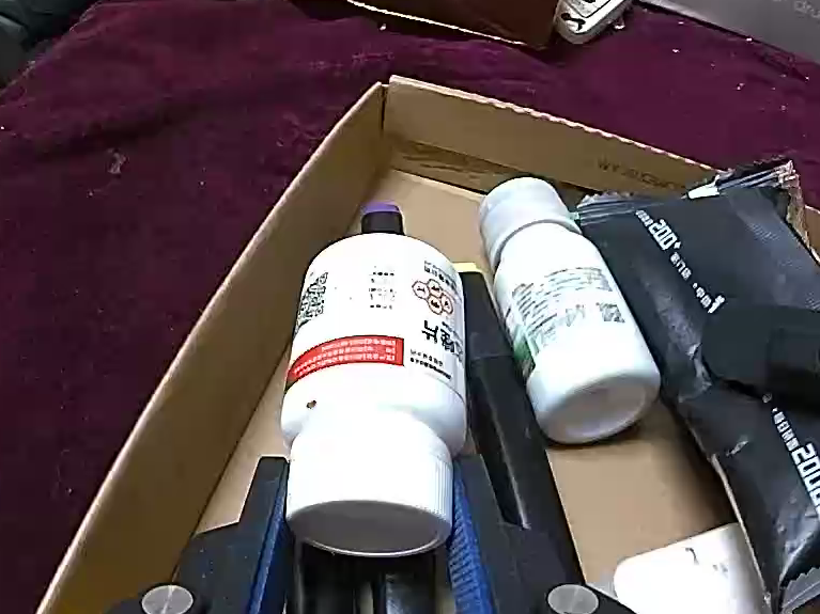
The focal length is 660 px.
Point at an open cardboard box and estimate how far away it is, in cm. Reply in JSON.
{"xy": [190, 361], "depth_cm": 13.8}
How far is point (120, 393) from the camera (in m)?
0.171
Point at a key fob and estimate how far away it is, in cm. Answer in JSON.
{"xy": [597, 3], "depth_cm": 33.9}
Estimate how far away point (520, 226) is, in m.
0.183
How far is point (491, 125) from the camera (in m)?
0.215
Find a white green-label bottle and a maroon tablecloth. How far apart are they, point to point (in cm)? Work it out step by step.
White green-label bottle: at (565, 318), depth ~ 15.8 cm
Maroon tablecloth: at (41, 233), depth ~ 20.2 cm
Gap in the image plane ~ 16.1 cm
Depth gap = 20.2 - 15.8 = 4.4 cm
Total distance = sqrt(gap in the image plane**2 + depth gap**2) = sqrt(16.1**2 + 4.4**2) = 16.7 cm
